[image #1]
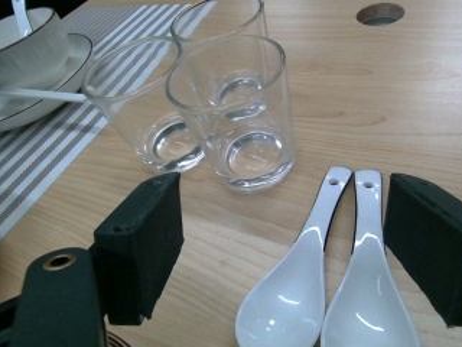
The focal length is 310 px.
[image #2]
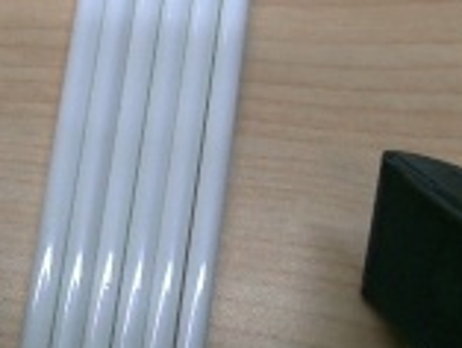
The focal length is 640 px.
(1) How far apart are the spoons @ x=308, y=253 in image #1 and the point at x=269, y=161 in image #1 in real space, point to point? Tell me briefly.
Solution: 7 centimeters
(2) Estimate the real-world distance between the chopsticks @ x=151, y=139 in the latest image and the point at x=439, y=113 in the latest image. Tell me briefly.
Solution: I'd say 6 centimeters.
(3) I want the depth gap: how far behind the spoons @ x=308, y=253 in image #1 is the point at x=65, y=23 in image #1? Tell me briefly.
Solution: Close to 40 centimeters.
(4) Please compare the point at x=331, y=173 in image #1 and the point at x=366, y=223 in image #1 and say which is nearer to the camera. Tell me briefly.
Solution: The point at x=366, y=223 in image #1 is closer to the camera.
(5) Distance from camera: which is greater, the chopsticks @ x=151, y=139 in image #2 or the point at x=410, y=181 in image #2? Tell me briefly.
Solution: That would be the chopsticks @ x=151, y=139 in image #2.
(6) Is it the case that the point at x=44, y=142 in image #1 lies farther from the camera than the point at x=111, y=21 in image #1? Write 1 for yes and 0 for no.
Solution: 0
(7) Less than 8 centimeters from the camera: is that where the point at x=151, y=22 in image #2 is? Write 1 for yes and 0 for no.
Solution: 0
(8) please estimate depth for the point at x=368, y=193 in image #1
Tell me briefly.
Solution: I'd estimate 19 centimeters.
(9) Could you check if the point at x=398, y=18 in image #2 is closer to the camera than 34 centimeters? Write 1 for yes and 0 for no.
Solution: 1
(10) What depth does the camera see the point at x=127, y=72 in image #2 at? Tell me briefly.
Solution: The point at x=127, y=72 in image #2 sits about 12 centimeters away.
